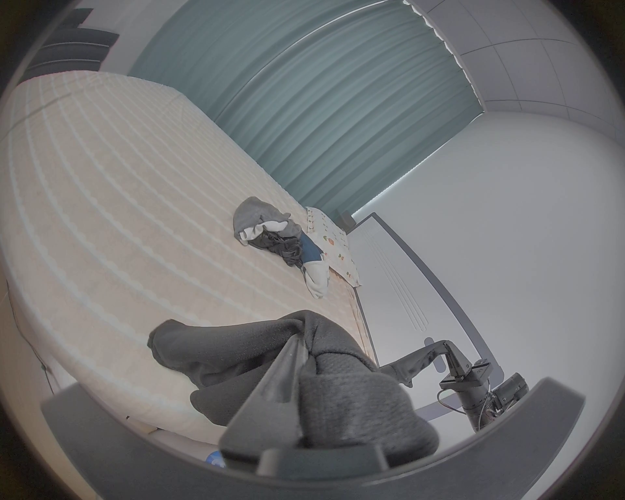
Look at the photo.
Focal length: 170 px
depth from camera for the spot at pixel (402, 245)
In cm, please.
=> 100.5
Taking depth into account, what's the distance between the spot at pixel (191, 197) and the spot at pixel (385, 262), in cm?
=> 104.6
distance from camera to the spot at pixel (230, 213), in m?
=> 0.562
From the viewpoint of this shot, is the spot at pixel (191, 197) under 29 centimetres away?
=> No
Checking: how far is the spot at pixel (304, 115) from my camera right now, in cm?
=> 131.3
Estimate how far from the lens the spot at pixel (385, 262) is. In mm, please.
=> 1023
